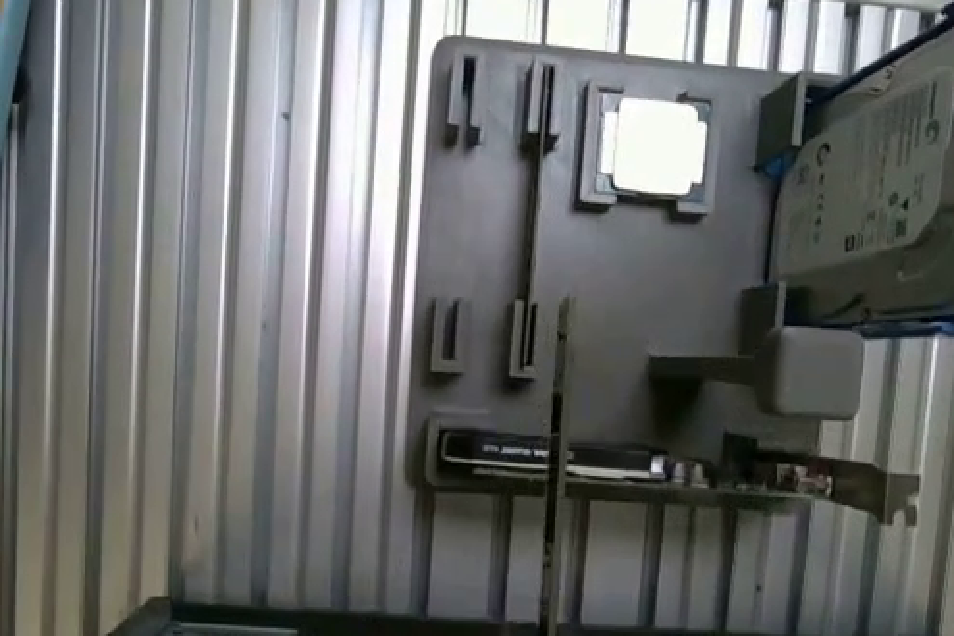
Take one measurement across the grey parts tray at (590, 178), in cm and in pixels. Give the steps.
Real size ≈ 17.3 cm
Edges: (418, 264), (768, 231)
Apparent size = √((768 - 418)² + (264 - 231)²) = 352 px
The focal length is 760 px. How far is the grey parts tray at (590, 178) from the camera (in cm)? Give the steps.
Distance from the camera = focal length × real size / apparent size = 760 × 17.3 / 352 = 37.4 cm
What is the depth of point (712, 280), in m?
0.374
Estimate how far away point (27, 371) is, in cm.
35.7
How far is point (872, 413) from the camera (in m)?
0.398
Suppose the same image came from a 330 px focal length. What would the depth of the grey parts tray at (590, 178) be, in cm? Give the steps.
Distance from the camera = focal length × real size / apparent size = 330 × 17.3 / 352 = 16.2 cm
